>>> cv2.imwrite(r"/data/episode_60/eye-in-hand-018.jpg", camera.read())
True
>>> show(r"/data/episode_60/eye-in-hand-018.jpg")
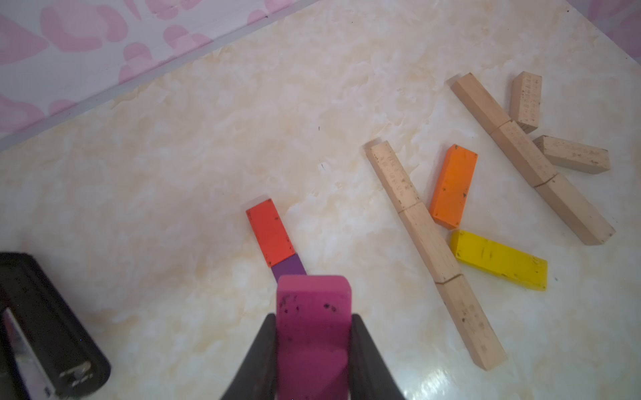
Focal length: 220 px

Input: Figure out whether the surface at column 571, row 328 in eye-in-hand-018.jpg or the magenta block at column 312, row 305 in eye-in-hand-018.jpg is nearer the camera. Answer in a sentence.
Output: The magenta block at column 312, row 305 in eye-in-hand-018.jpg is nearer the lens.
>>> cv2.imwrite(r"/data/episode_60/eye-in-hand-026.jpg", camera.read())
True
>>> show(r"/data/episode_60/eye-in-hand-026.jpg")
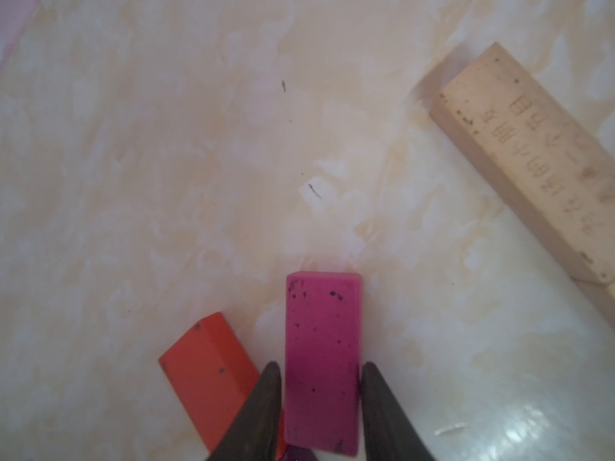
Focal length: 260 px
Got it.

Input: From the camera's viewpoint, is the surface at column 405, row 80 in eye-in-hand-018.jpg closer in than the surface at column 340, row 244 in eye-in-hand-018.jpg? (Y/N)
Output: N.
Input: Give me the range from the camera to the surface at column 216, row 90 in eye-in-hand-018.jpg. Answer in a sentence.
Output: It's roughly 290mm from the lens.
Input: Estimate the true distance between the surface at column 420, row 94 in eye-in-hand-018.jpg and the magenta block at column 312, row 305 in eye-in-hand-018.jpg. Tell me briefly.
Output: Just about 303mm.
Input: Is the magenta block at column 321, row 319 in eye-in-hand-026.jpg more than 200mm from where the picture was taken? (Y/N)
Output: N.
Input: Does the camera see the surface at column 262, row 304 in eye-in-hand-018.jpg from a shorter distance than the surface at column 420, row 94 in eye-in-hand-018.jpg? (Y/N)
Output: Y.
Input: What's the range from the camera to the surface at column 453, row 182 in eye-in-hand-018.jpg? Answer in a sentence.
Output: I'd say 249mm.
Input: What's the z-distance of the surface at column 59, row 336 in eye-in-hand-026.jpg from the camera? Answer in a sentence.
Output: The depth is 159mm.
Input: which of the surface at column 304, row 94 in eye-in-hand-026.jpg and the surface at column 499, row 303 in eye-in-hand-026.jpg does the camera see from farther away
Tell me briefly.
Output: the surface at column 304, row 94 in eye-in-hand-026.jpg
